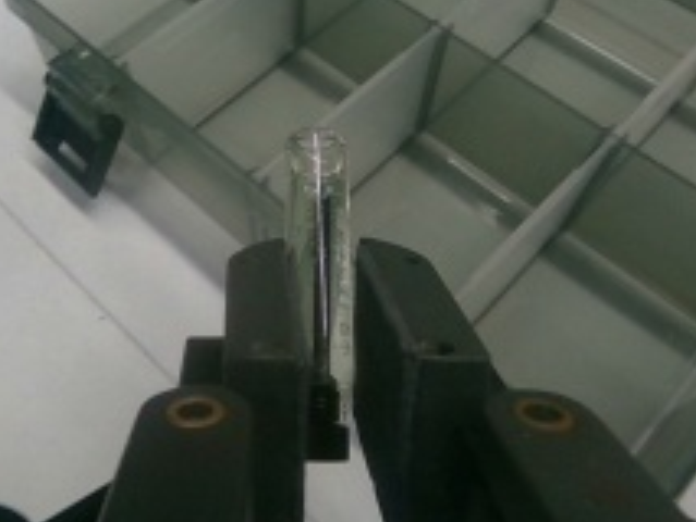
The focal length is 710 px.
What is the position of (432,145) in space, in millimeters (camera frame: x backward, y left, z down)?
(-208, -23, -33)

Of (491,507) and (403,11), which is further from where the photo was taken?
(403,11)

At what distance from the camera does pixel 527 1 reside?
0.212 meters

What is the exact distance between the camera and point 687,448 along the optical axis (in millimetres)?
140

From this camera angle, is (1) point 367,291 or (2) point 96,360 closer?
(1) point 367,291

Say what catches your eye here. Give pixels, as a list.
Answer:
- small clear glass tube [325,246]

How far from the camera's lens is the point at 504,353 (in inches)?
7.10

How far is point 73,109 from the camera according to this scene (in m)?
0.178

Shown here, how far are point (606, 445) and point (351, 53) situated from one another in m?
0.162

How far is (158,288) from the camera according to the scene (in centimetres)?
18.4

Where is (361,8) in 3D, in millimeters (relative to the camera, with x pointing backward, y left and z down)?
(-191, -3, -67)

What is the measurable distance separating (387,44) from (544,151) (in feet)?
0.166

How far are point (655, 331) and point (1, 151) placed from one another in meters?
0.186

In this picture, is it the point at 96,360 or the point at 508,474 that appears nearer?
the point at 508,474

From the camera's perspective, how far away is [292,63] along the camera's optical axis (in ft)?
0.721

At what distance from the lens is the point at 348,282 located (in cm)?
9.4

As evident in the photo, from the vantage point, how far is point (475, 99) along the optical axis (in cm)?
18.5

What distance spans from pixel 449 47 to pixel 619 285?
7.4 centimetres
